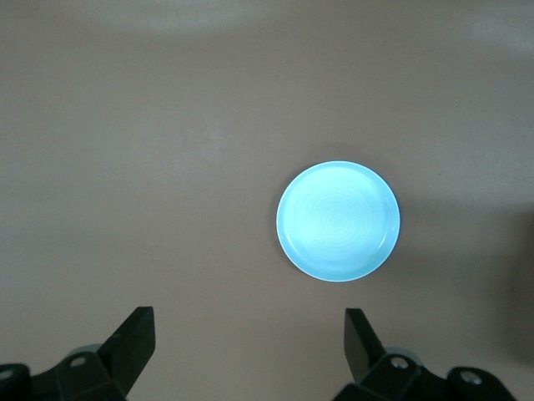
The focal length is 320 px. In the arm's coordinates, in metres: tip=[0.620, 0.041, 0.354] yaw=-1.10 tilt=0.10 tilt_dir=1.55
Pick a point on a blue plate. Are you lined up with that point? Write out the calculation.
Blue plate: at (337, 220)
Where the gripper would land: (283, 234)
Gap right in the picture ≈ 0.084 m
Gap up in the picture ≈ 0.020 m
Picture right, in the arm's axes = (cos(yaw), sin(yaw)) = (cos(-1.10), sin(-1.10)) = (0.454, -0.891)
Picture up, in the arm's axes = (-sin(yaw), cos(yaw)) = (0.891, 0.454)
Move = gap right × picture right + gap up × picture up = 0.084 × (0.454, -0.891) + 0.020 × (0.891, 0.454) = (0.056, -0.066) m
New position = tip + move = (0.620, 0.041) + (0.056, -0.066) = (0.676, -0.025) m
Length of the move = √(0.056² + (-0.066)²) = 0.087 m
Lined up (within 0.02 m)? 0.087 ≥ 0.02, so no
